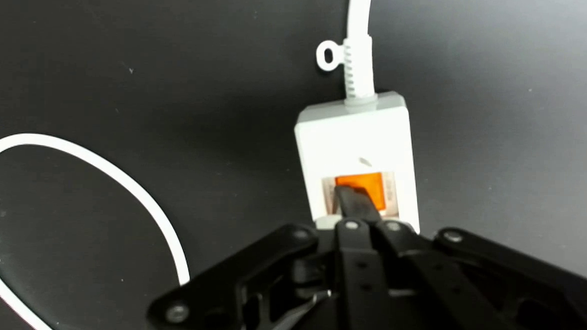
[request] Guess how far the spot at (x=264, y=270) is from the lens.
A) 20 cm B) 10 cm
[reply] B
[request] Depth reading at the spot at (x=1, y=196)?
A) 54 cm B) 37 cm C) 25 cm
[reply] C
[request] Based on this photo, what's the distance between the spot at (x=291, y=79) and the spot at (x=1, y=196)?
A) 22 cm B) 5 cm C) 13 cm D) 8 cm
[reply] A
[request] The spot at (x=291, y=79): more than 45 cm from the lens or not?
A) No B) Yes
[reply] A
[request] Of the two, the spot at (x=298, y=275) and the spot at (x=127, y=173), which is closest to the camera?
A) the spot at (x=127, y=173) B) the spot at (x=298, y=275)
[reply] B
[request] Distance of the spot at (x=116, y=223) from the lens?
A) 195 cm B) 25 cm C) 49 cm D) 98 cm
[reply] B
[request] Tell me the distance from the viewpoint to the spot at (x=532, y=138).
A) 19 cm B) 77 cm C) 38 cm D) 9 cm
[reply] A
